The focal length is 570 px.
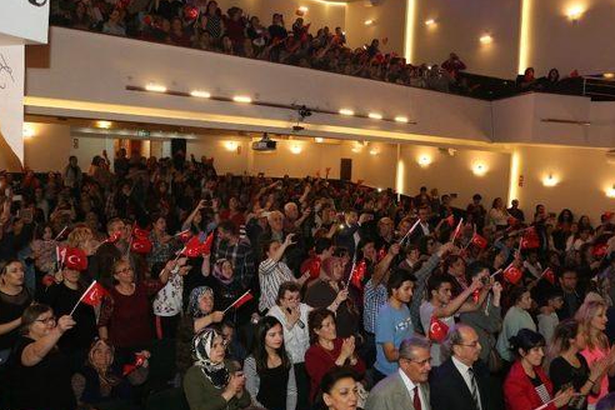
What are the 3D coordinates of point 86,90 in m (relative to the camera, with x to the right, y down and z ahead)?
(-3.61, -1.87, 9.58)

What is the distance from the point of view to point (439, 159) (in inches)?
695

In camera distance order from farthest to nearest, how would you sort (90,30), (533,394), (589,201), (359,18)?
(359,18) → (589,201) → (90,30) → (533,394)

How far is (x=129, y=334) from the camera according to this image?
4649 mm

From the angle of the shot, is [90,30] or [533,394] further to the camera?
[90,30]

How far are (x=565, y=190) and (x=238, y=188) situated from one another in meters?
8.48

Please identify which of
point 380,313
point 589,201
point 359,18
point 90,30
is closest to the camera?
point 380,313

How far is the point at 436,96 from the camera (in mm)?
14351

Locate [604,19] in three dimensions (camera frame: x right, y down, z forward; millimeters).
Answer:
(7740, -4839, 14725)

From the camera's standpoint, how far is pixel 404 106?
45.2 ft

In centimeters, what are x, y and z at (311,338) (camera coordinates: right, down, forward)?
(3, 97, 414)

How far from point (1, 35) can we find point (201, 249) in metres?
3.72

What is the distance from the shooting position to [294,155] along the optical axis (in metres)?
20.9

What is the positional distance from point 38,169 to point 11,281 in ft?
36.2

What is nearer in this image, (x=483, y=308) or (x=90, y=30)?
(x=483, y=308)

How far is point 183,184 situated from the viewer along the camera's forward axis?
1131 centimetres

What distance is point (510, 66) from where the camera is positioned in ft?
55.5

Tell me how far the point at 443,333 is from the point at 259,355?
1283 mm

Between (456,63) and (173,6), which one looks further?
(456,63)

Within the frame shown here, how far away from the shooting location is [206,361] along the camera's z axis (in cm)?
341

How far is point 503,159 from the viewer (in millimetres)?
16005

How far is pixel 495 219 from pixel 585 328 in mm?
8387

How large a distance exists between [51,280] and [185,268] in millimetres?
1130
